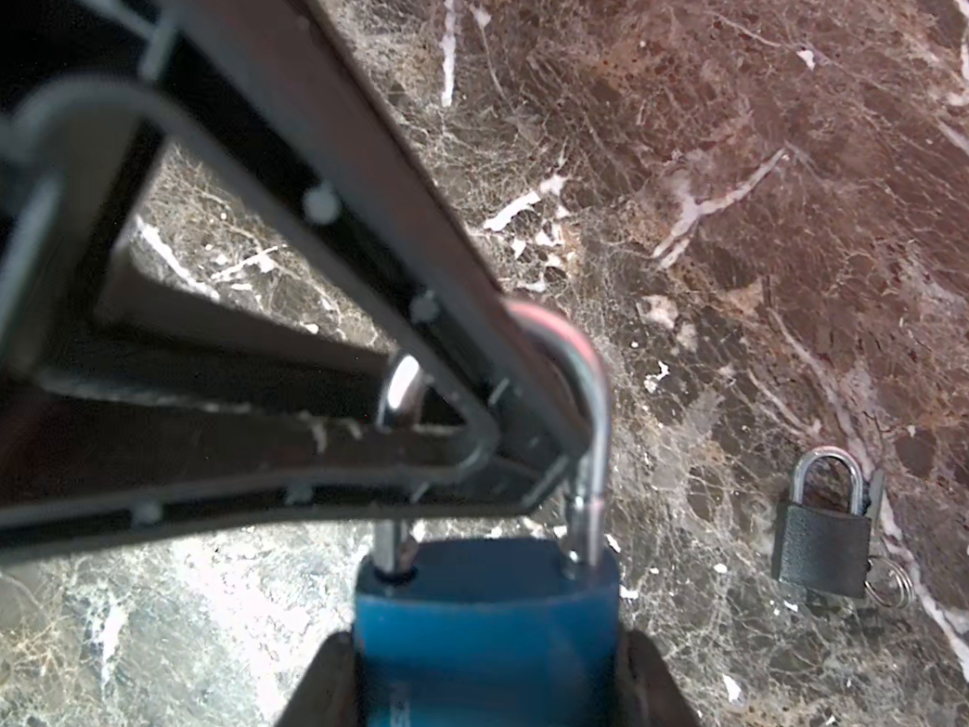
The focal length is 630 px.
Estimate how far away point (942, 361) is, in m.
0.25
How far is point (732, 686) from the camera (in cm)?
23.9
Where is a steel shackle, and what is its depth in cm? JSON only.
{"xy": [556, 333], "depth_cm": 8.0}
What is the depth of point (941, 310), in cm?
25.3
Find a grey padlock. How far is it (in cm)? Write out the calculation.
Location: (816, 558)
Endpoints: (782, 510), (871, 528)
Size in the image = √((871 - 782)² + (528 - 510)²) = 91 px
Actual size ≈ 3.3 cm
Depth = focal length · actual size / size in the image = 630 · 3.3 / 91 = 22.8 cm
